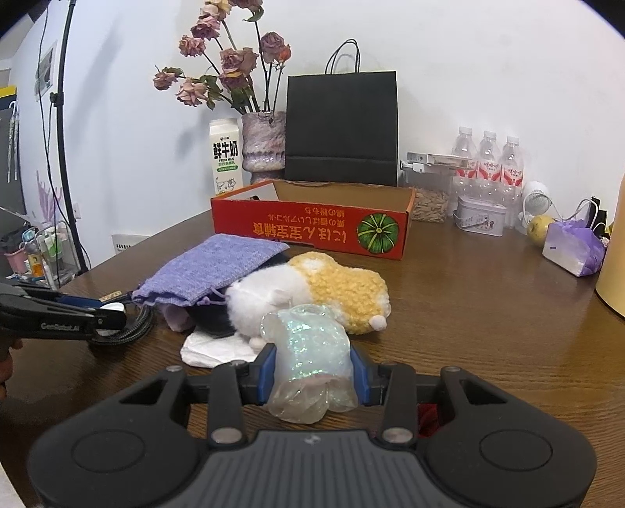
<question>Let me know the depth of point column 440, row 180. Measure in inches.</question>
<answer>The camera is 21.4 in from point column 440, row 180.</answer>
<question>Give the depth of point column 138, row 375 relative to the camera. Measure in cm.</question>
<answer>Its depth is about 20.3 cm.</answer>
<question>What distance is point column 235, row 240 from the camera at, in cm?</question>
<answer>It's 30.6 cm away.</answer>
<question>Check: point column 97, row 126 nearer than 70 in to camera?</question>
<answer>yes</answer>
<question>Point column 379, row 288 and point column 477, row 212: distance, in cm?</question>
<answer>That's roughly 42.9 cm.</answer>
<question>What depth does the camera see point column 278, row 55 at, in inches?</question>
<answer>I'd estimate 18.4 in.</answer>
